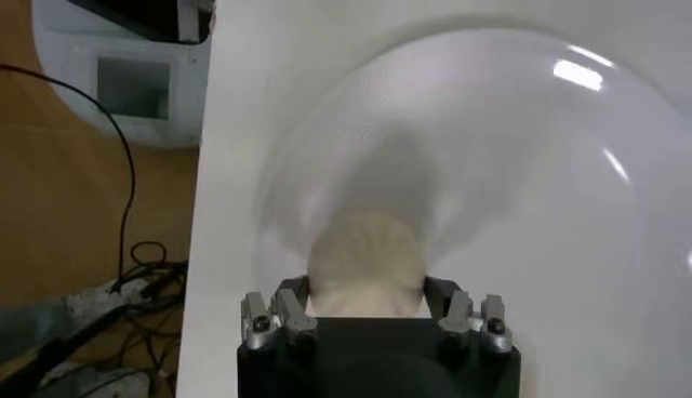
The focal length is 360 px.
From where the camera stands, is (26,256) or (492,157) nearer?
(492,157)

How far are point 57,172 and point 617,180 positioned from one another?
4.243ft

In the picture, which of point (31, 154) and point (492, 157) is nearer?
point (492, 157)

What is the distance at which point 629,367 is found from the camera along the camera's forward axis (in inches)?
9.84

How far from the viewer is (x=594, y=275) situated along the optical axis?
0.250 m

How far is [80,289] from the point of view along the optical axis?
3.340 feet

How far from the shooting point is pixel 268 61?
0.855ft

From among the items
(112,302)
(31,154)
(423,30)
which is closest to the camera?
(423,30)

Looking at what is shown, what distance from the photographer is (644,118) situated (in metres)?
0.235

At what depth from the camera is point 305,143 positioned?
241 mm

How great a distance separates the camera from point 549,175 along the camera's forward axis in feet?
0.818

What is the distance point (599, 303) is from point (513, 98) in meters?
0.158

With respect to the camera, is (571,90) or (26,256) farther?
(26,256)

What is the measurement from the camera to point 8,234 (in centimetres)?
102.5

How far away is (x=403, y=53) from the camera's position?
23.6 cm

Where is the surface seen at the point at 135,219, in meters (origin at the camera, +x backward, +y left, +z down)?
(-0.917, 0.559, 0.048)

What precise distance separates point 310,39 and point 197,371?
26.1 cm

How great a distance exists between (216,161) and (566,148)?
25.1 cm

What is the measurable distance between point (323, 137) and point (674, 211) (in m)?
0.247

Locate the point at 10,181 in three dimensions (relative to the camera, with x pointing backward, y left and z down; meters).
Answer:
(-1.023, 0.989, -0.056)

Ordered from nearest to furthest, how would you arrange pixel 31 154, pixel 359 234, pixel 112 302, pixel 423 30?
pixel 359 234, pixel 423 30, pixel 112 302, pixel 31 154

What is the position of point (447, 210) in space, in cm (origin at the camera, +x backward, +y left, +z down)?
(-25.4, -7.0, 0.7)

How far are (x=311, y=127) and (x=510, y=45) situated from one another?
5.68 inches
